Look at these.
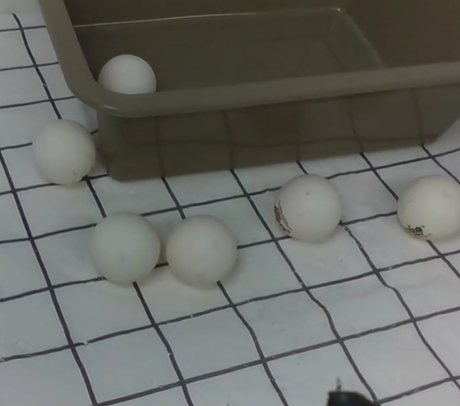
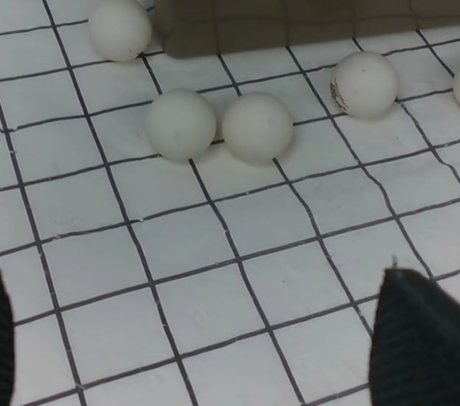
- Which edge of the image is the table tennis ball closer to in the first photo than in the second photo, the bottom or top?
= bottom
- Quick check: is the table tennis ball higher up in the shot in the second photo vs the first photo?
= yes
